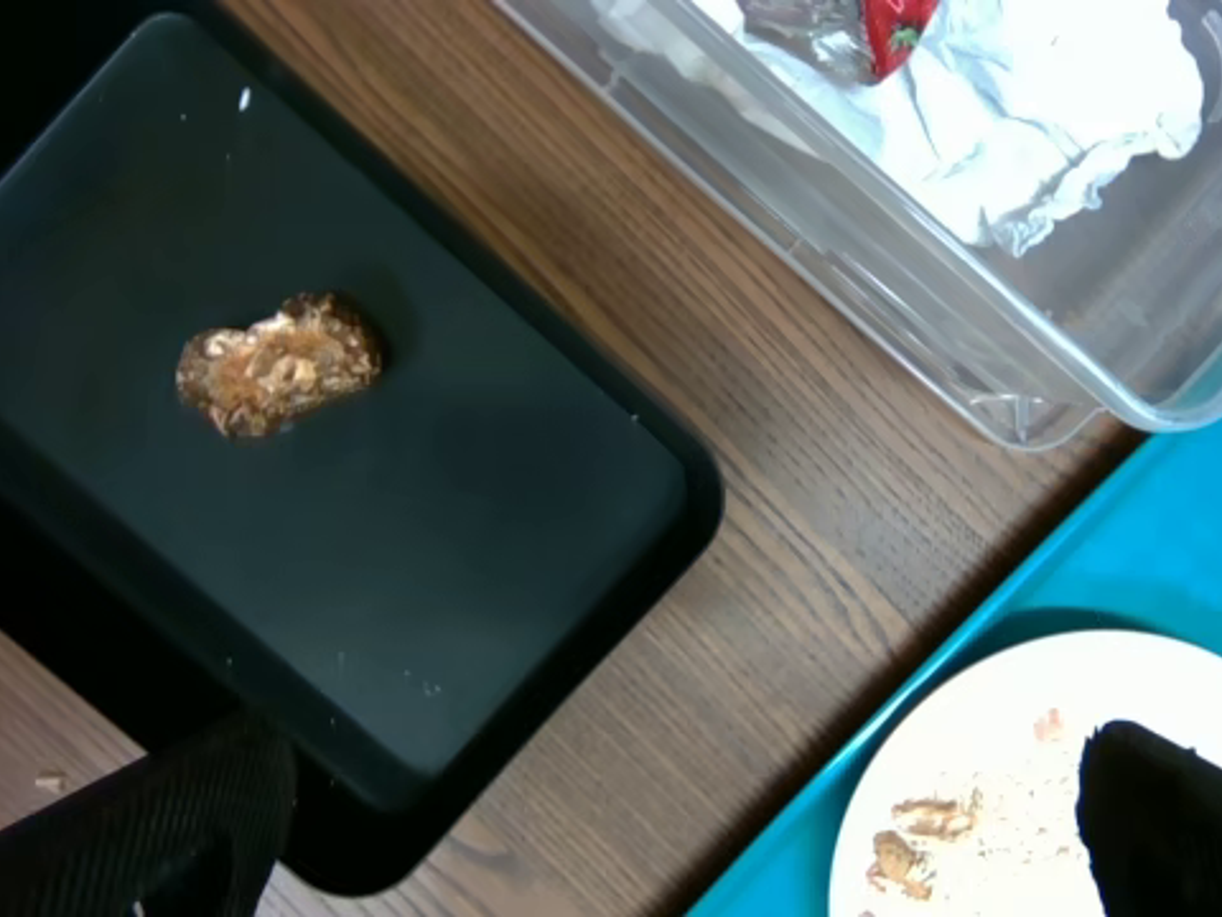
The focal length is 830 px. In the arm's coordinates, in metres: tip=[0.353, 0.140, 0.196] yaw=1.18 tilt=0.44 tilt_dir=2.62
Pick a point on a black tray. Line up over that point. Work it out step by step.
Black tray: pixel (372, 574)
Where the gripper would land: (651, 545)
Offset right in the picture ~ -0.099 m
Offset up in the picture ~ -0.010 m
Picture right, in the arm's axes = (cos(yaw), sin(yaw)) = (cos(1.18), sin(1.18)) = (0.381, 0.925)
Picture up, in the arm's axes = (-sin(yaw), cos(yaw)) = (-0.925, 0.381)
Move = offset right * picture right + offset up * picture up = -0.099 * (0.381, 0.925) + (-0.010) * (-0.925, 0.381) = (-0.028, -0.095) m
New position = tip + move = (0.353, 0.140) + (-0.028, -0.095) = (0.325, 0.045) m
Length of the move = sqrt((-0.028)**2 + (-0.095)**2) = 0.099 m
Lined up already (within 0.02 m)? 0.099 >= 0.02, so no
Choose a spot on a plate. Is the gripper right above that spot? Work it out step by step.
Plate: pixel (978, 755)
Where the gripper would land: (651, 545)
Offset right in the picture ~ 0.118 m
Offset up in the picture ~ -0.075 m
Picture right, in the arm's axes = (cos(yaw), sin(yaw)) = (cos(1.18), sin(1.18)) = (0.381, 0.925)
Picture up, in the arm's axes = (-sin(yaw), cos(yaw)) = (-0.925, 0.381)
Move = offset right * picture right + offset up * picture up = 0.118 * (0.381, 0.925) + (-0.075) * (-0.925, 0.381) = (0.114, 0.081) m
New position = tip + move = (0.353, 0.140) + (0.114, 0.081) = (0.467, 0.221) m
Length of the move = sqrt(0.114**2 + 0.081**2) = 0.140 m
Lined up (within 0.02 m)? 0.140 >= 0.02, so no
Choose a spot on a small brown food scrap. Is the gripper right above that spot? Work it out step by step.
Small brown food scrap: pixel (271, 370)
Where the gripper would land: (651, 545)
Offset right in the picture ~ -0.124 m
Offset up in the picture ~ 0.058 m
Picture right, in the arm's axes = (cos(yaw), sin(yaw)) = (cos(1.18), sin(1.18)) = (0.381, 0.925)
Picture up, in the arm's axes = (-sin(yaw), cos(yaw)) = (-0.925, 0.381)
Move = offset right * picture right + offset up * picture up = -0.124 * (0.381, 0.925) + 0.058 * (-0.925, 0.381) = (-0.101, -0.093) m
New position = tip + move = (0.353, 0.140) + (-0.101, -0.093) = (0.252, 0.047) m
Length of the move = sqrt((-0.101)**2 + (-0.093)**2) = 0.137 m
Lined up (within 0.02 m)? 0.137 >= 0.02, so no
